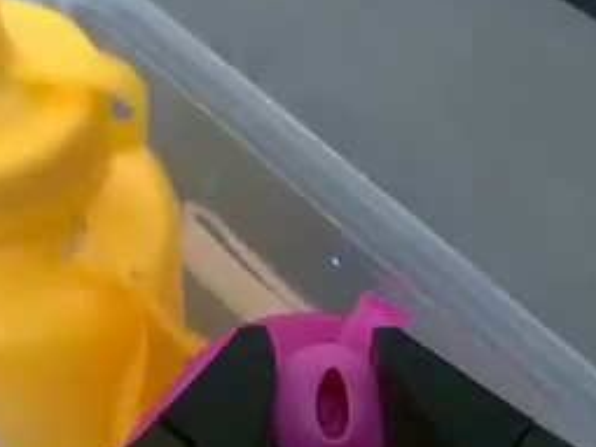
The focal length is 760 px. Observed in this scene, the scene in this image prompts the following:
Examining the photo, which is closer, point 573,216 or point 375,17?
point 573,216

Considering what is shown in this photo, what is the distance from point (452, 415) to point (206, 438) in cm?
2.5

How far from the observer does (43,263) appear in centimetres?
15.8

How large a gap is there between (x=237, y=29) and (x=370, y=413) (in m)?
1.59

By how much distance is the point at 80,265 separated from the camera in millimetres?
164

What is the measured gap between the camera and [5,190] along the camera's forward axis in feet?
0.45

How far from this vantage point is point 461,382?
0.283 feet

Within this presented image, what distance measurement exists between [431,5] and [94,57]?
166.5 centimetres

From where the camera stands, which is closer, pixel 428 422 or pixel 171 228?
pixel 428 422

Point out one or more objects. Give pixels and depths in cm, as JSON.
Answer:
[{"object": "yellow bottle", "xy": [5, 204], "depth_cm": 14.1}]

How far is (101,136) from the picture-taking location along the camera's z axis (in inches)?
5.89

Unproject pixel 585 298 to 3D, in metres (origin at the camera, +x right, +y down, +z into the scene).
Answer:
(0.496, 0.130, 1.346)

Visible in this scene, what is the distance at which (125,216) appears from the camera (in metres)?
0.17

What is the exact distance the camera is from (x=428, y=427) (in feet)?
0.25

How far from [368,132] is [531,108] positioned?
1.136 ft

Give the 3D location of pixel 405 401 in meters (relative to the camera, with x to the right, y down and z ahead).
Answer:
(0.012, 0.019, 0.083)

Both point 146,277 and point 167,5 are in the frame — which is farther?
point 167,5

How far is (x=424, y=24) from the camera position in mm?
1677
